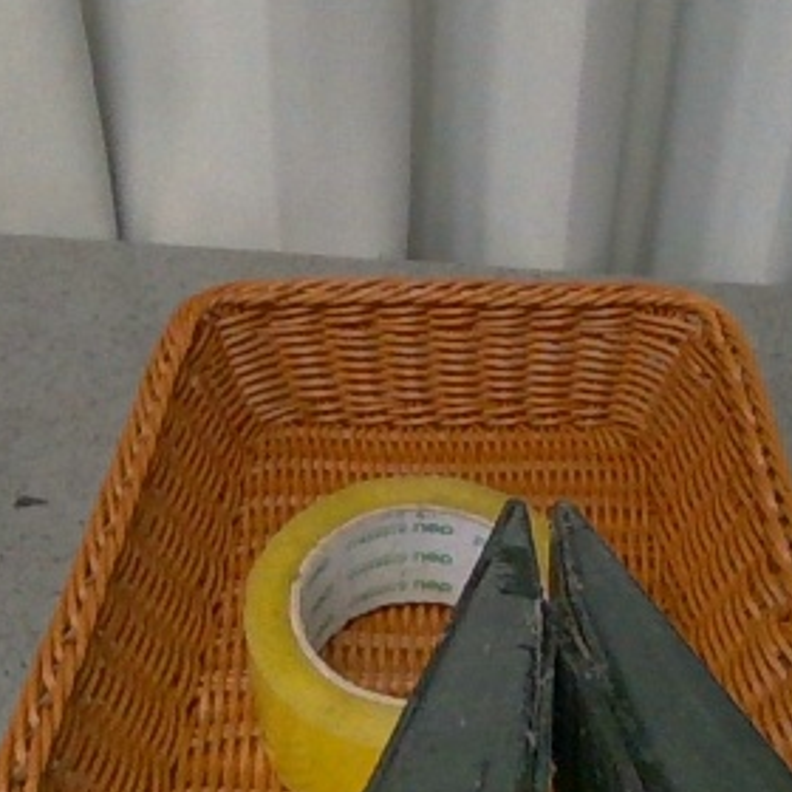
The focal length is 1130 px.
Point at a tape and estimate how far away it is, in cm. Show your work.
Location: (380, 544)
Edge pixels: (272, 752), (406, 478)
Span in the image = sqrt((406 - 272)**2 + (752 - 478)**2) = 305 px
Real span ~ 10.2 cm
Distance from the camera = focal length * real span / span in the image = 1130 * 10.2 / 305 = 37.8 cm
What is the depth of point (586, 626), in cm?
8.1
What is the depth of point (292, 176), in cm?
62.3
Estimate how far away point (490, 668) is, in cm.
7.6
